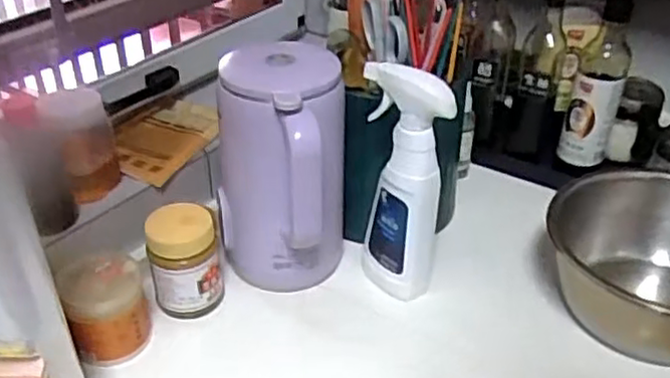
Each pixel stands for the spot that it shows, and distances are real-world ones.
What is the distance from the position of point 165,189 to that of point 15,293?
306 mm

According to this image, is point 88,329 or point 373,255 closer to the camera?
point 88,329

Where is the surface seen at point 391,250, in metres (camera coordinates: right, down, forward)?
(0.063, 0.070, 0.772)

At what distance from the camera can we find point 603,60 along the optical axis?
3.113 feet

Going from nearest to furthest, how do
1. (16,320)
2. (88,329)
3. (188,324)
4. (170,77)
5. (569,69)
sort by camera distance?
(16,320)
(88,329)
(188,324)
(170,77)
(569,69)

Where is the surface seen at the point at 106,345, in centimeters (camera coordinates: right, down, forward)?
(-23.5, 16.1, 69.1)

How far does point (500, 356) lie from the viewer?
72.1 centimetres

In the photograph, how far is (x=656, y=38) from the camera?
1072 mm

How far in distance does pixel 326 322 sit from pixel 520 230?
32.1 centimetres

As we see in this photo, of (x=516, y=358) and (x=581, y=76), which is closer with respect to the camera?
(x=516, y=358)

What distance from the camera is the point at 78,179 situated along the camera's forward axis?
75.0cm

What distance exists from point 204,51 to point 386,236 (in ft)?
1.304

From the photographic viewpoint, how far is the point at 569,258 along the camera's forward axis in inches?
28.01

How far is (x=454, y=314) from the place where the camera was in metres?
0.766

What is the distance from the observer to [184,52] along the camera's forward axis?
0.955 metres

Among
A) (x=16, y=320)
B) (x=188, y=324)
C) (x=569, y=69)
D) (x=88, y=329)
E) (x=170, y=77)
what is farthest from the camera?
(x=569, y=69)

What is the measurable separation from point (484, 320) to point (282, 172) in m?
0.277

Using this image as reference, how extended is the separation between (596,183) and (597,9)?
0.313 metres

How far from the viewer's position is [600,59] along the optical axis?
0.951 metres

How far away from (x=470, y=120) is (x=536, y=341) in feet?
1.206

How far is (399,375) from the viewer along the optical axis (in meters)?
0.702

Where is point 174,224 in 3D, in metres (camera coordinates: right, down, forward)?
(-0.171, 0.038, 0.722)
